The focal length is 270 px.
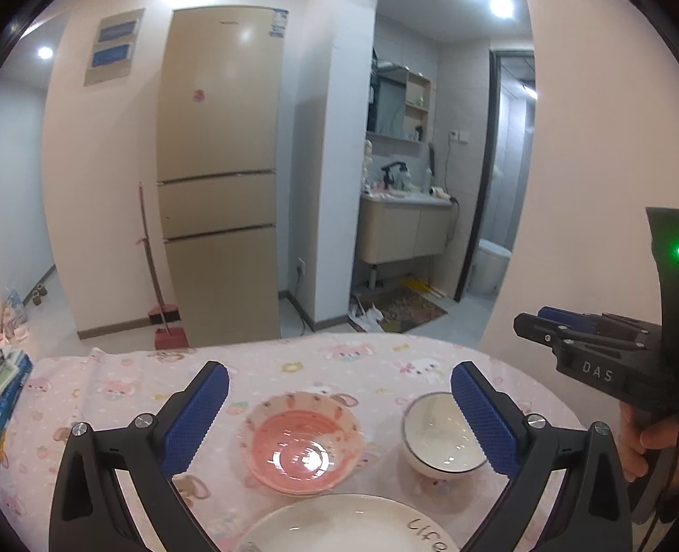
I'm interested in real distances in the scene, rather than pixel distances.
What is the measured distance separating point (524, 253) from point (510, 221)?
301.6cm

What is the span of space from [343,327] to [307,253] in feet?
1.78

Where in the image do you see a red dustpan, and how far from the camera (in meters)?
[164,326], 1.347 meters

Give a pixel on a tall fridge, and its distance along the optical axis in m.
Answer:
(217, 163), 0.954 m

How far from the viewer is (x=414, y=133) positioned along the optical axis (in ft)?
6.22

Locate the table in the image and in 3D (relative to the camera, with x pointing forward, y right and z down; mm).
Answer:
(120,384), at (305, -359, 172)

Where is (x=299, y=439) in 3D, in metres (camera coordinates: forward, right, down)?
(0.269, -0.046, 0.188)

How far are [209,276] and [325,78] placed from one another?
1.12 metres

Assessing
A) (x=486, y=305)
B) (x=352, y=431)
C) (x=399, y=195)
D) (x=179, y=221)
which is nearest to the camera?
(x=352, y=431)

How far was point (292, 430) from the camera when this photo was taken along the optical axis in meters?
0.28

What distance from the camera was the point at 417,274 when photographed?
2.49m

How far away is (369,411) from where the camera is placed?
0.34 m

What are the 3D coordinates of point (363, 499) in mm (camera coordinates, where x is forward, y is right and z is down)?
(190, 22, 210)

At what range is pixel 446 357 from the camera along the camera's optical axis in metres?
0.45

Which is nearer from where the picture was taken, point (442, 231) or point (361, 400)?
point (361, 400)

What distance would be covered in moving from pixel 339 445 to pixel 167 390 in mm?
272

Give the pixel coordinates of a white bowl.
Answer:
[442,437]

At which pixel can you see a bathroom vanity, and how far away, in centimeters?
[403, 226], 166.4 centimeters

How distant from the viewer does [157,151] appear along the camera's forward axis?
80.5cm

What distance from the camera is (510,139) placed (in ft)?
8.19

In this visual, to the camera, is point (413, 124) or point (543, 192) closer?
point (543, 192)

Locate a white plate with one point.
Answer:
[350, 528]

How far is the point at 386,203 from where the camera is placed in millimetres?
1521
